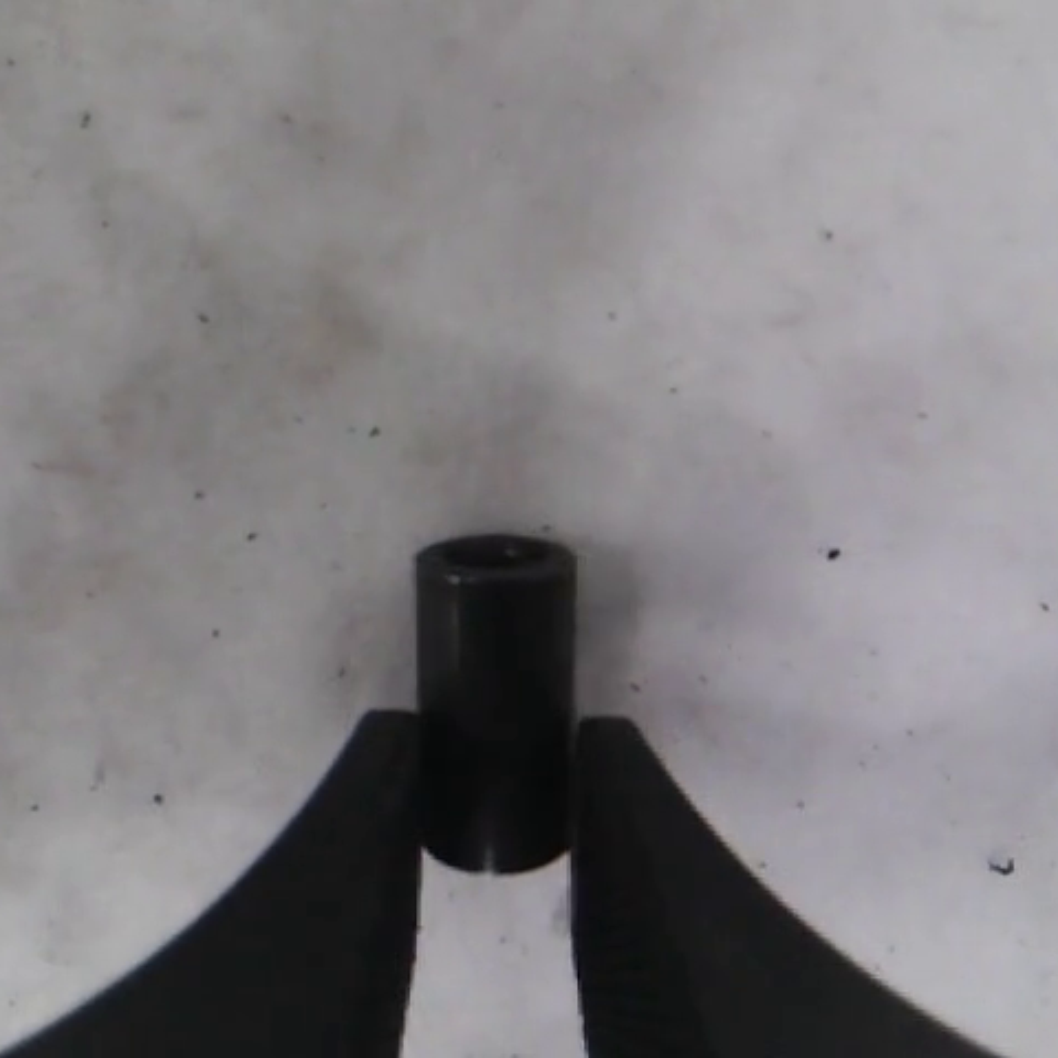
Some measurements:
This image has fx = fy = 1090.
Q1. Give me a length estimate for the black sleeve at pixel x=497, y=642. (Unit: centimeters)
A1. It's about 3.6 centimeters long.

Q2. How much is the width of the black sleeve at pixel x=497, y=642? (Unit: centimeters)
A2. Looks like 1.7 centimeters.

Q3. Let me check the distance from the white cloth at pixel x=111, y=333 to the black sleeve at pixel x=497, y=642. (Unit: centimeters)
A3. About 5.6 centimeters.

